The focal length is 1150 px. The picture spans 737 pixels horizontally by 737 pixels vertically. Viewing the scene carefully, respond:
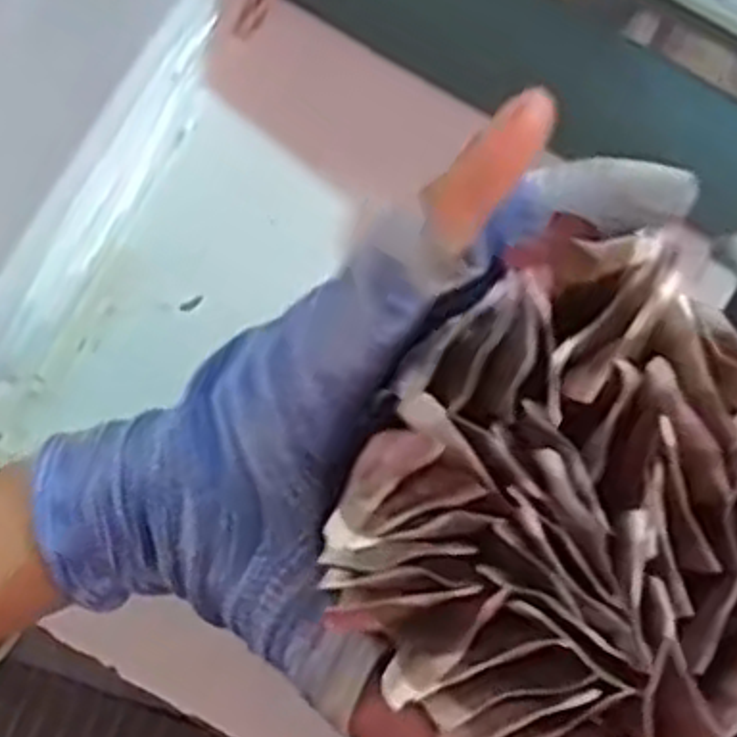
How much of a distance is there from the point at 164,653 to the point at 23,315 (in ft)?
0.501

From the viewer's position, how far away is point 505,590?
212 mm

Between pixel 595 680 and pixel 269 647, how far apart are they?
7.8 centimetres

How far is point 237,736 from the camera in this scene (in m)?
0.467

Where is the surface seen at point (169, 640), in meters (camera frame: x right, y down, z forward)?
(-0.083, 0.114, 0.470)

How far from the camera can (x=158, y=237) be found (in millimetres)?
526

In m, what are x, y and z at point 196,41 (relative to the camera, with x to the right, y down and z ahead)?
(-0.076, -0.142, 0.510)

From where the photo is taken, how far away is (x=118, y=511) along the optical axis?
0.932 feet

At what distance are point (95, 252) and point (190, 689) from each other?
0.629 feet

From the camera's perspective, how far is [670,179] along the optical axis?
0.263 meters

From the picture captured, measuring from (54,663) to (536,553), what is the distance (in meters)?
0.304

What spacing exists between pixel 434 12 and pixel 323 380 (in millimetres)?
311

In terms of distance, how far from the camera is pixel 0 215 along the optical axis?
47.3 centimetres

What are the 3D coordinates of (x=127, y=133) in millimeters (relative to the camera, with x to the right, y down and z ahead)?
(-102, -98, 487)

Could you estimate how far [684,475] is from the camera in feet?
0.744

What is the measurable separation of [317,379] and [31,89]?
0.962ft

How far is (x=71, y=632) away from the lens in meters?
0.459

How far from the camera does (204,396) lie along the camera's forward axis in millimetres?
278
